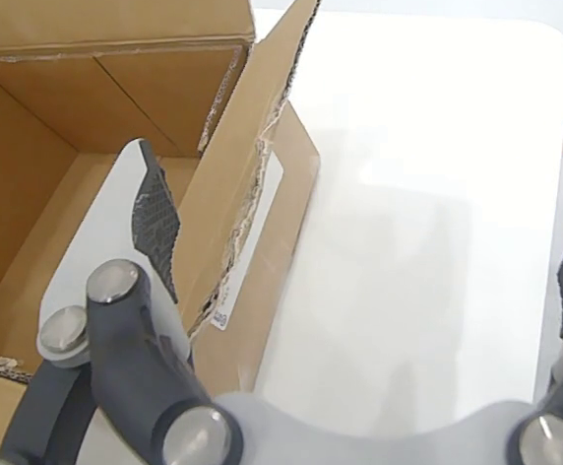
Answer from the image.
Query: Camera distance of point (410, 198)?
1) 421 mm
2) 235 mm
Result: 1
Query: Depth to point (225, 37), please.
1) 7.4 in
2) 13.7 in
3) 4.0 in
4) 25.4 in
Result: 2
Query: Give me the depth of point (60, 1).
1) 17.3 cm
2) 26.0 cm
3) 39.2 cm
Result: 3
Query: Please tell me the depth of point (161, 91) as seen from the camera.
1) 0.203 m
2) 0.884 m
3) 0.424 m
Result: 3
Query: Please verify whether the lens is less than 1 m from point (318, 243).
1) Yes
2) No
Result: 1
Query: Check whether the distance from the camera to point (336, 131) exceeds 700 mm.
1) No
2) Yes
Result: 1
